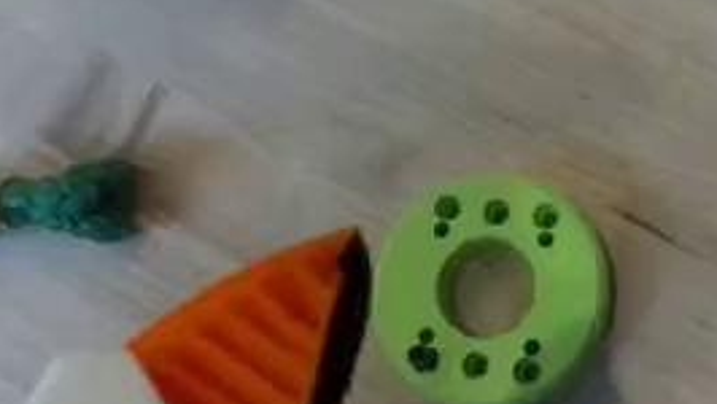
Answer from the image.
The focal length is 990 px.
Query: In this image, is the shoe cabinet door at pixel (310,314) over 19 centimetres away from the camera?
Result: No shoe cabinet door in view.
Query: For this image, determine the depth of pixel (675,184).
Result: About 36.4 centimetres.
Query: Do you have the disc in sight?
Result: Yes.
